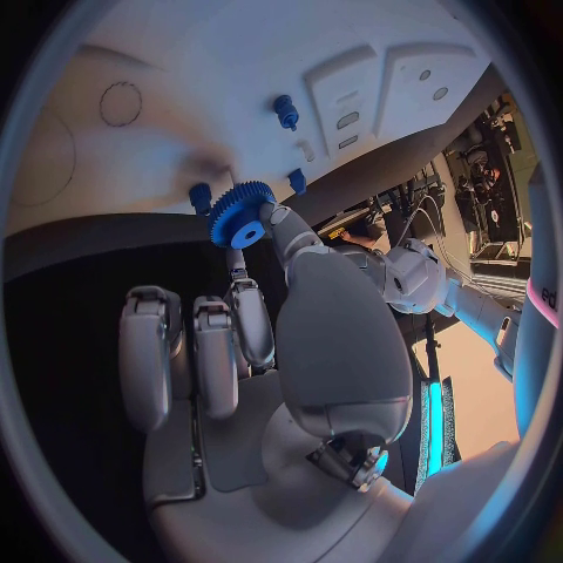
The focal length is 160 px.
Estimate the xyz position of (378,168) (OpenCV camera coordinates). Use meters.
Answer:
(0.216, -0.193, 0.266)

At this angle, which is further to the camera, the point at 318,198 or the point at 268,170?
the point at 318,198

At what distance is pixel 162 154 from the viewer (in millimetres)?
79

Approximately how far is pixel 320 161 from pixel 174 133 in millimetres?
176

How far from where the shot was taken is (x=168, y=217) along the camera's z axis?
162 millimetres

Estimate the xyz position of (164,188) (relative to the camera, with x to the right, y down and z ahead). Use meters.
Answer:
(-0.098, -0.065, 0.108)

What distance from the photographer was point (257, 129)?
0.103 meters

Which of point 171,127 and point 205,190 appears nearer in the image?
point 171,127

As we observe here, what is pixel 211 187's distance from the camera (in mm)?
145

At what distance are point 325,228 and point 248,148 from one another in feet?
5.158

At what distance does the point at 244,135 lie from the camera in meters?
0.103

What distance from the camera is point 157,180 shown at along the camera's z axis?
9.6 cm

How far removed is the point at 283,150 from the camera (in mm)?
141

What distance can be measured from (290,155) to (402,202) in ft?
2.550

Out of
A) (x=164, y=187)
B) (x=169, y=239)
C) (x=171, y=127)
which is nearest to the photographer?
(x=171, y=127)

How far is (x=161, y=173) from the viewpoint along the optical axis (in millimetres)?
92

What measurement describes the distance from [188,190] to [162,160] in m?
0.047

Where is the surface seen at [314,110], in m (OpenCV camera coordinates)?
(0.031, -0.111, 0.098)

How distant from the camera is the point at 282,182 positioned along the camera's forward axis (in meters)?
0.204

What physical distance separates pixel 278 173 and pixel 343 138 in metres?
0.083

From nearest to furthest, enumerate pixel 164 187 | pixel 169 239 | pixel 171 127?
pixel 171 127 < pixel 164 187 < pixel 169 239

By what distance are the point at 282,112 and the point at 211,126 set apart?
4.8 cm
